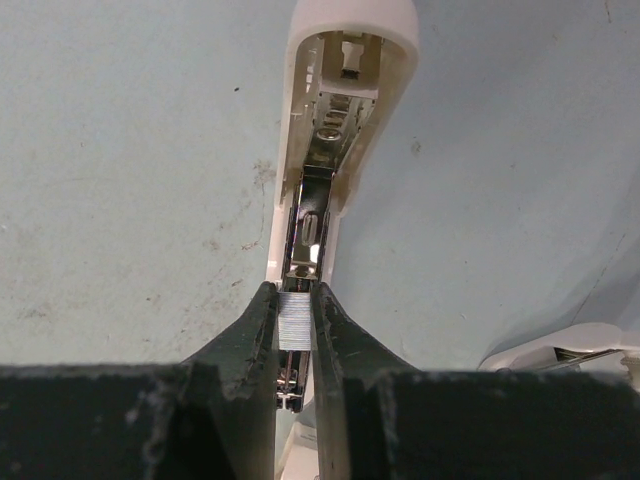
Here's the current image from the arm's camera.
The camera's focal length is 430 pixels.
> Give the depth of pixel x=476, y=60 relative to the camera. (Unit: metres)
0.199 metres
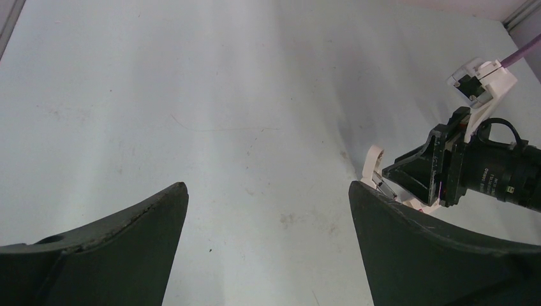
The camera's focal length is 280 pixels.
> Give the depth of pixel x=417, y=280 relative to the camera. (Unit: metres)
0.080 metres
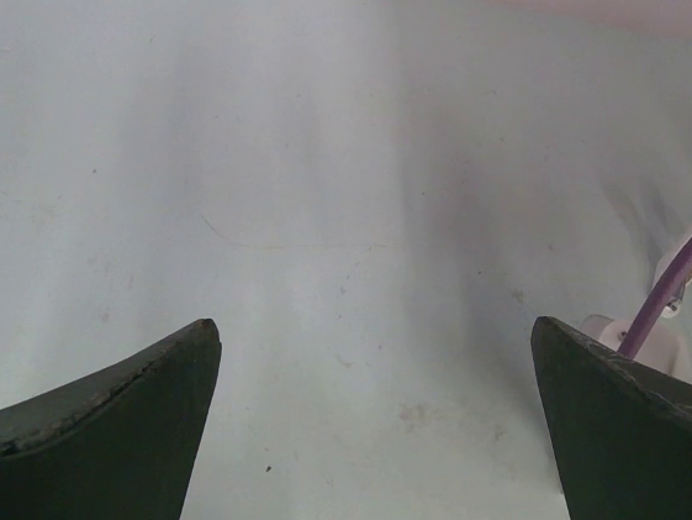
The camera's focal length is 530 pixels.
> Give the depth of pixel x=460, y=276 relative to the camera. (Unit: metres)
0.454 metres
